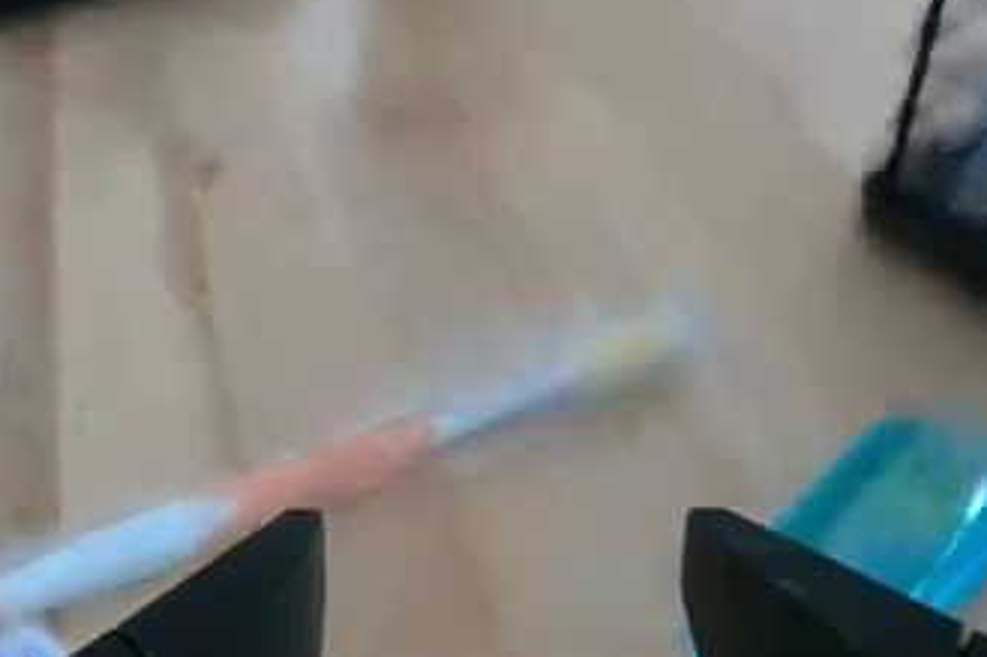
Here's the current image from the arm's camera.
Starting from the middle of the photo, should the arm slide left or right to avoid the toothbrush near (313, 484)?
right

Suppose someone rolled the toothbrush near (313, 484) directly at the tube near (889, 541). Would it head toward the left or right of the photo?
right

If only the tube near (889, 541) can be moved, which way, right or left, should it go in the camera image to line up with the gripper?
left

